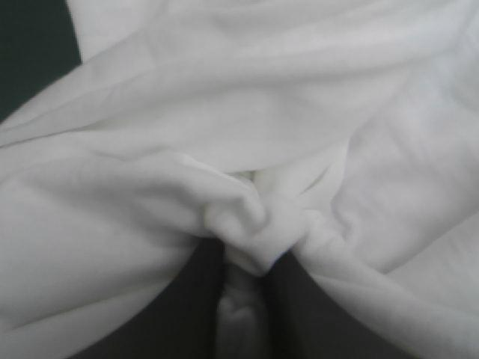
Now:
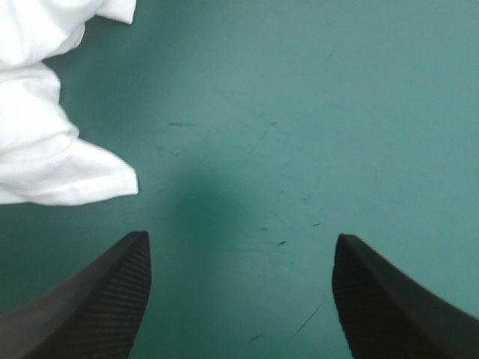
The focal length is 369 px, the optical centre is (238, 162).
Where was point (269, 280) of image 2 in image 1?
out of view
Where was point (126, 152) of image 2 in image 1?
out of view
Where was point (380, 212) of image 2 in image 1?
out of view
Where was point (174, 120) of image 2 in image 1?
out of view
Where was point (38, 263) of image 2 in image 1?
out of view
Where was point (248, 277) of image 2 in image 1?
out of view
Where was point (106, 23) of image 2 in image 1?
out of view
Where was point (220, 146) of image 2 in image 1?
out of view
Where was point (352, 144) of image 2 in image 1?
out of view
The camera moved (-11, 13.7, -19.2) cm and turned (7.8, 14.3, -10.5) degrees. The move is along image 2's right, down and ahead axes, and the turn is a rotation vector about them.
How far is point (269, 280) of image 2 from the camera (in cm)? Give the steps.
In image 1: out of view, so can't triangulate
Depth by eye: about 29.8 cm
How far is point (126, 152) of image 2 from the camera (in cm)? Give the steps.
In image 1: out of view, so can't triangulate
Depth by eye: about 28.5 cm
